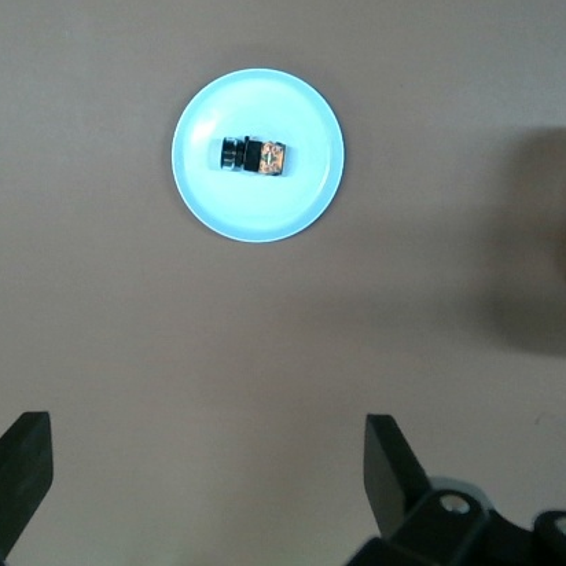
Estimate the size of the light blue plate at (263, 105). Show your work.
Actual span ≈ 18.5 cm
Opposite edges: (258, 69), (258, 242)
Span in the image = 242 - 69 = 173 px
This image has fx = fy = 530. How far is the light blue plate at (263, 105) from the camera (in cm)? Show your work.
Distance from the camera = focal length × actual span / span in the image = 530 × 18.5 / 173 = 56.7 cm
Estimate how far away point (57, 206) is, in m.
0.607
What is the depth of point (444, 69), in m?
0.570
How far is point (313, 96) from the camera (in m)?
0.562
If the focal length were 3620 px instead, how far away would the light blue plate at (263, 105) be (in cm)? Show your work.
Distance from the camera = focal length × actual span / span in the image = 3620 × 18.5 / 173 = 387.1 cm
